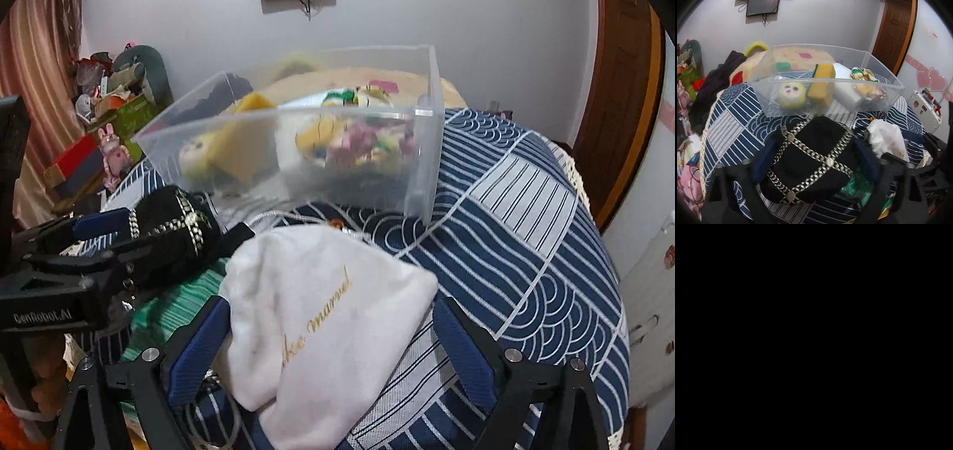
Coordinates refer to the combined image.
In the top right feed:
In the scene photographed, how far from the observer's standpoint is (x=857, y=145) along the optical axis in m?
0.094

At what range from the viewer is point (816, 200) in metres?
0.067

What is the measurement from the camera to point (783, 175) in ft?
0.275

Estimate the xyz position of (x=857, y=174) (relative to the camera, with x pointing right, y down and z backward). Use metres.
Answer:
(0.044, 0.067, -0.092)

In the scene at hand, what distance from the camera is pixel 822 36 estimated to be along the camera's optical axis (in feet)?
4.333

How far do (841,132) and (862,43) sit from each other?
7.308 ft

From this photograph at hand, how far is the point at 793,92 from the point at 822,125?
0.179 feet

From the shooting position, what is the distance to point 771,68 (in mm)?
200

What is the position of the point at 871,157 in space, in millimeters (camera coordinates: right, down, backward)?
(47, 39, -73)

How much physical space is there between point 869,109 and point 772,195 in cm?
20.3

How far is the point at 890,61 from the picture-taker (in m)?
1.418

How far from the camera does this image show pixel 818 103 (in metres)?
0.156

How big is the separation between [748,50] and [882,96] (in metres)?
1.548

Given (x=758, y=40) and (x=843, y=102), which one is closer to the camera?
(x=843, y=102)

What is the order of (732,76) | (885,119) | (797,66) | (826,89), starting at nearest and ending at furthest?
1. (826,89)
2. (885,119)
3. (797,66)
4. (732,76)

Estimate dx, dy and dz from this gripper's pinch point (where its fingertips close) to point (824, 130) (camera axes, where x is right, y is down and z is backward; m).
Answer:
(0.010, -0.015, 0.022)

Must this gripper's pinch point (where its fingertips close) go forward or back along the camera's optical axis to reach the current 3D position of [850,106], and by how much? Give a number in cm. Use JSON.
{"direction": "forward", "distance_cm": 4.2}

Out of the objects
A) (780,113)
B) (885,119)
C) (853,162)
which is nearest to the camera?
(853,162)

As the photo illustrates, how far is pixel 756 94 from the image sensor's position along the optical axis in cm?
12.1

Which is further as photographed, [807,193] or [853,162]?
[853,162]

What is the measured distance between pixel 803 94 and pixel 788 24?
4.785ft

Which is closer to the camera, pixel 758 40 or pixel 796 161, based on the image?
pixel 796 161

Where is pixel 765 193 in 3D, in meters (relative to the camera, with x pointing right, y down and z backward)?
(-0.047, 0.077, -0.069)

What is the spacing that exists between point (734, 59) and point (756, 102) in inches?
25.35

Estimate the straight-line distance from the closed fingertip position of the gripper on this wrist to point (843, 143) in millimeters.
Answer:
40

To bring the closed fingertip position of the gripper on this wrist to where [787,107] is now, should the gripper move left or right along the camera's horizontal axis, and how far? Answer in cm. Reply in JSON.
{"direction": "left", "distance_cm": 4.0}

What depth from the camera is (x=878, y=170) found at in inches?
2.32
